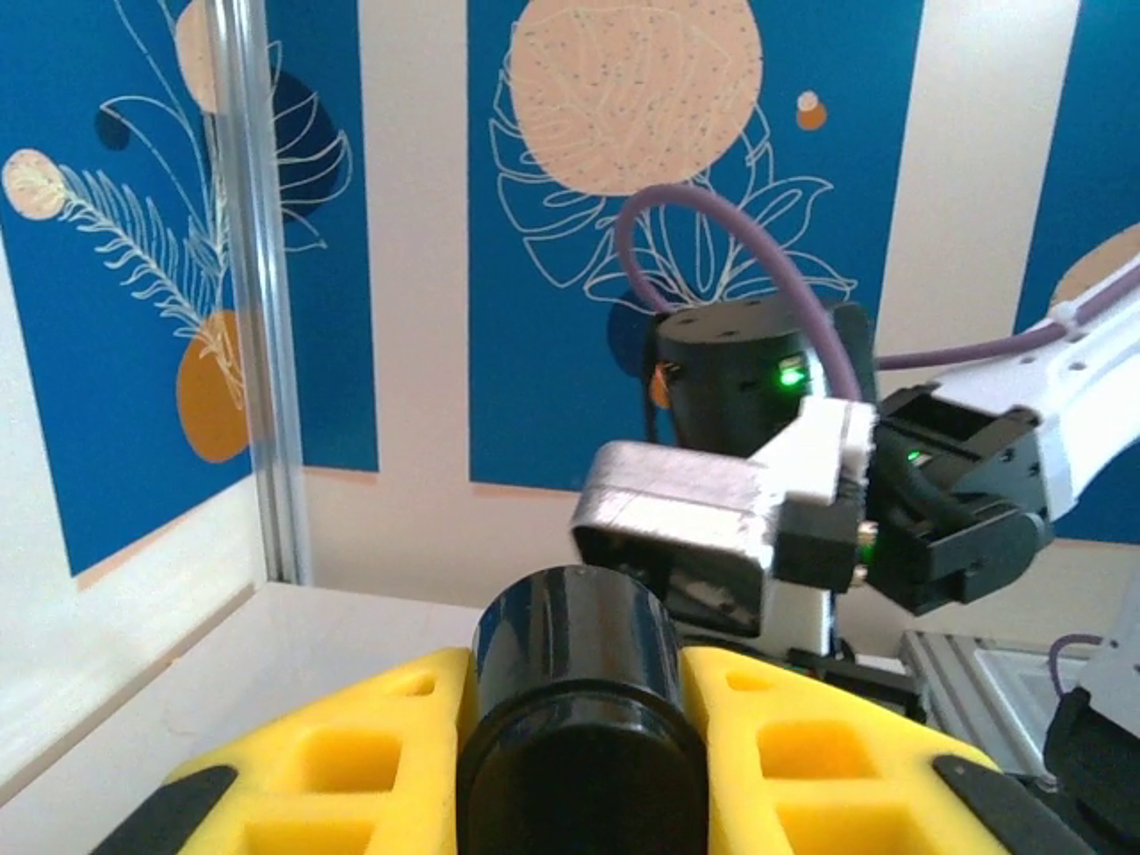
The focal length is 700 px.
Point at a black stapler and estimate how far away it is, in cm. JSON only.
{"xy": [570, 695], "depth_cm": 6.8}
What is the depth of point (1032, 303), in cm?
65.3
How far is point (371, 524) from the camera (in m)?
0.851
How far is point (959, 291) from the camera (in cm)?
66.2
